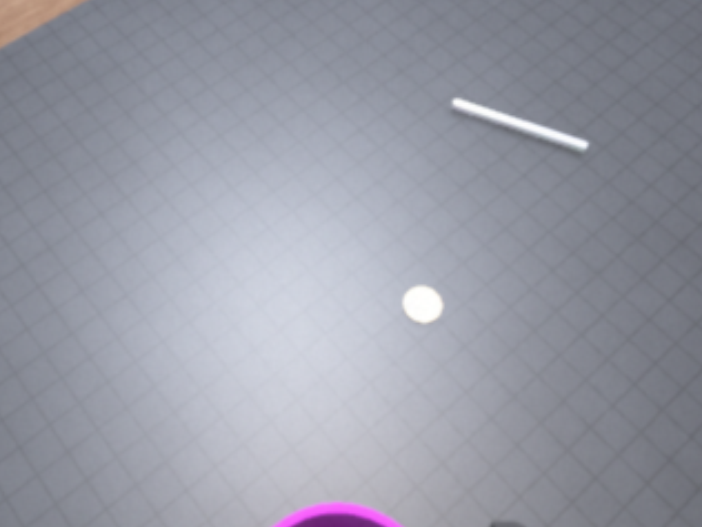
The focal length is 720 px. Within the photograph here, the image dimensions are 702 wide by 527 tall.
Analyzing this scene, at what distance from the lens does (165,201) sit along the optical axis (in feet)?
1.341

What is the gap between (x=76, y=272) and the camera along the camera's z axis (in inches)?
15.14

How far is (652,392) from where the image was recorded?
0.384 metres

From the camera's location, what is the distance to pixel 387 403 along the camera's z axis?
368 mm

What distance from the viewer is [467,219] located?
0.420m

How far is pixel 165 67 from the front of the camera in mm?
452

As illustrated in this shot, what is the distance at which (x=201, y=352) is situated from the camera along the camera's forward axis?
371 mm

